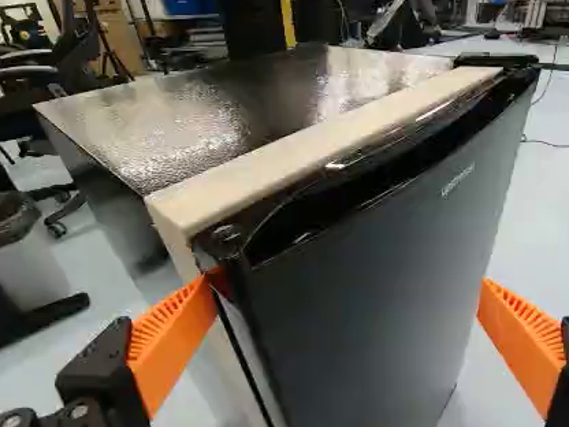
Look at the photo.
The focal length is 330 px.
Input: Work out whether the spot at (547, 377) or the spot at (450, 329) is the more distant one.
Output: the spot at (450, 329)
Input: How far away from the viewer does the spot at (196, 225) sit? Report lengths in inches.
Output: around 7.1 inches
Input: How far are the spot at (547, 377) and the spot at (514, 195) from each other? Report lengths in inches.
Output: around 69.5 inches
Input: Depth order question: does the spot at (71, 196) come after the spot at (309, 244) going away from the camera? (yes/no)
Output: yes
Input: Between the spot at (389, 241) and the spot at (514, 195), how much farther out is the latter? Report lengths in inches.
Output: around 48.8 inches
